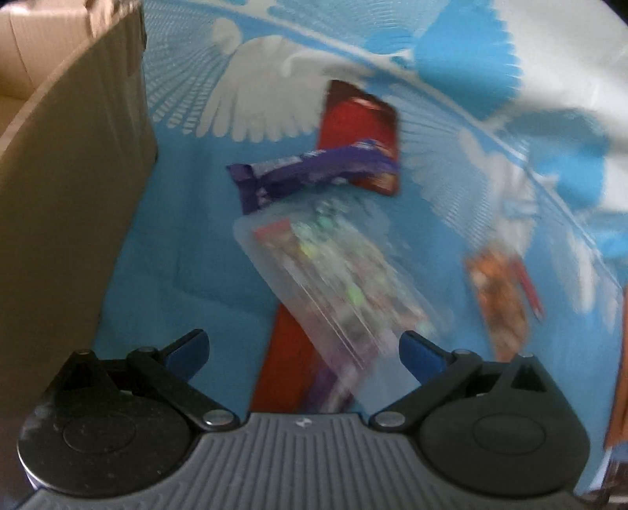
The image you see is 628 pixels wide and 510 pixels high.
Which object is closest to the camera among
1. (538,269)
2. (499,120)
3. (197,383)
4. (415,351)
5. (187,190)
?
(415,351)

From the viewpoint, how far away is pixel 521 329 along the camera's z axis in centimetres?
27.7

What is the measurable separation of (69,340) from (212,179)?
148 mm

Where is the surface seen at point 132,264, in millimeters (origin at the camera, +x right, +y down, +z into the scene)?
(-116, 2, 171)

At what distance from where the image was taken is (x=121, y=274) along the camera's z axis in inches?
6.56

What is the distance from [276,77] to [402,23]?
0.460 feet

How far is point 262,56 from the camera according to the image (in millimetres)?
233

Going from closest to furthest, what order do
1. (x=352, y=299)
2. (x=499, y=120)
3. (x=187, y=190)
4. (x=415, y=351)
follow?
(x=415, y=351) < (x=187, y=190) < (x=352, y=299) < (x=499, y=120)

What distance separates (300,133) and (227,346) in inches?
7.06

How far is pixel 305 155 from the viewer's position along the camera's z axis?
0.226 meters

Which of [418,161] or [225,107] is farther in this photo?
[418,161]

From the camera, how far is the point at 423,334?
0.755ft

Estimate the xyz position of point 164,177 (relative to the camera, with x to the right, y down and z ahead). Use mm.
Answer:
(-103, -62, 190)

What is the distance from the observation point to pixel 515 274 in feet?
0.966

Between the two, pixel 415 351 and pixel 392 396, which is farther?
pixel 392 396

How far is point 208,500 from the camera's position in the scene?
3.5 cm

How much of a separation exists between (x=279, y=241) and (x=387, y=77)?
7.96 inches

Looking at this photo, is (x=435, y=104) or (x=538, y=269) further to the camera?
(x=538, y=269)

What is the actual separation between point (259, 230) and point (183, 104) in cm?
13.1

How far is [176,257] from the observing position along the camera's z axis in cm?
18.2

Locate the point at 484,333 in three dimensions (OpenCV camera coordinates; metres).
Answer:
(0.187, 0.075, 0.257)

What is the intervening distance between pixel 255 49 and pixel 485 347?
0.384 meters

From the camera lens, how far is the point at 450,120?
270mm
